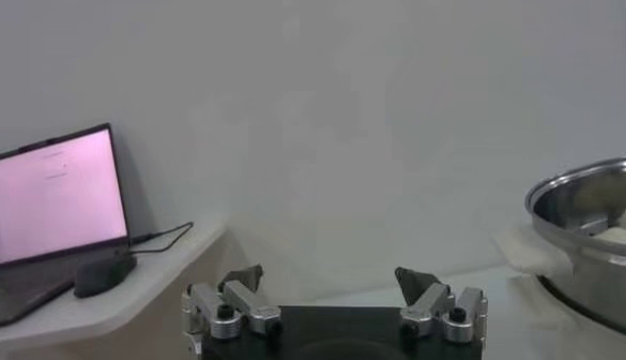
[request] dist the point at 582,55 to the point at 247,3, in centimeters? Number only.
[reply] 58.5
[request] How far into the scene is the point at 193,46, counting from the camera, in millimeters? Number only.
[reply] 673
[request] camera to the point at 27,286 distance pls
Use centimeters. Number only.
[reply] 56.5
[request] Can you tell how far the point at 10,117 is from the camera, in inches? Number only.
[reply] 29.7
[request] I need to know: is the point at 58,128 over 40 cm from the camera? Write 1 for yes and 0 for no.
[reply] 1
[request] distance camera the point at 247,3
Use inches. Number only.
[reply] 25.3
